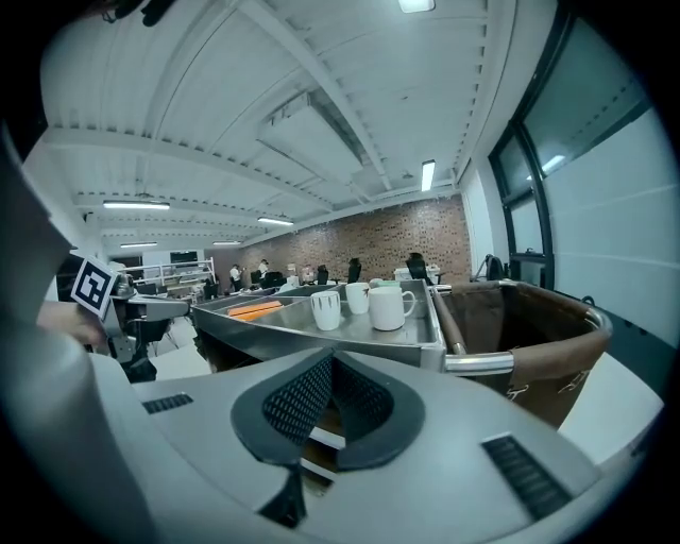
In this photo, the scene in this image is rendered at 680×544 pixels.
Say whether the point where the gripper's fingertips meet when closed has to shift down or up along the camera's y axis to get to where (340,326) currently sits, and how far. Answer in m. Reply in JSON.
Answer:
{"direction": "down", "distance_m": 0.102}

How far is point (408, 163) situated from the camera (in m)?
2.605

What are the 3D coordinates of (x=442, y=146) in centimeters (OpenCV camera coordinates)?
(182.4, -213.7, 200.6)

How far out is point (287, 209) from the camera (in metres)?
4.456

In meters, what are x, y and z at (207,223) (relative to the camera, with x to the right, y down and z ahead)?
(-4.091, -1.562, 4.282)

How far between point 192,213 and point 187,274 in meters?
2.235

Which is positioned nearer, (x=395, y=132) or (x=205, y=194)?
(x=395, y=132)

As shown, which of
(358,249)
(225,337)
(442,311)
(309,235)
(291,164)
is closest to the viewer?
(442,311)

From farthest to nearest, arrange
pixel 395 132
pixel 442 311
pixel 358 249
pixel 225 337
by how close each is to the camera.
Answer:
pixel 358 249
pixel 395 132
pixel 225 337
pixel 442 311

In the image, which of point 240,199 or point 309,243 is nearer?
point 240,199

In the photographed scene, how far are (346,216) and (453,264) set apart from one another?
3.067 m

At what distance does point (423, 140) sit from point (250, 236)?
5561 mm

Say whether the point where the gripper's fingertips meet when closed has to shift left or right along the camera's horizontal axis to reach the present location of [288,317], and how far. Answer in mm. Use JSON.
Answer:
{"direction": "left", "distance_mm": 114}

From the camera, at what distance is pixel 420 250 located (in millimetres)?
3692

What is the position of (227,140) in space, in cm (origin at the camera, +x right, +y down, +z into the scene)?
(-140.1, -172.5, 152.3)

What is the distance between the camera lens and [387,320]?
14.34 inches

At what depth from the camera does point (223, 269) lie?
5.136m

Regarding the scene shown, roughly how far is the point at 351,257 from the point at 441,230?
8.109 ft

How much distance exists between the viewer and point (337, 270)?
4.791 m

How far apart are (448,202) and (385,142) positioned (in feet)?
7.564

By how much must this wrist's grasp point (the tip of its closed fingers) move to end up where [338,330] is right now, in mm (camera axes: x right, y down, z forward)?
(16, 104, 306)

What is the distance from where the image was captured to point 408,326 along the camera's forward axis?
1.215 ft

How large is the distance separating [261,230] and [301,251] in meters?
1.587

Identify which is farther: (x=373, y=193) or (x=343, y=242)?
(x=343, y=242)

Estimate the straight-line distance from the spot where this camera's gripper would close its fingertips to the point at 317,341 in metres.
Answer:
0.112

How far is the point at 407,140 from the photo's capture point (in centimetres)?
197.2

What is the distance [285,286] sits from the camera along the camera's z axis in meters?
0.739
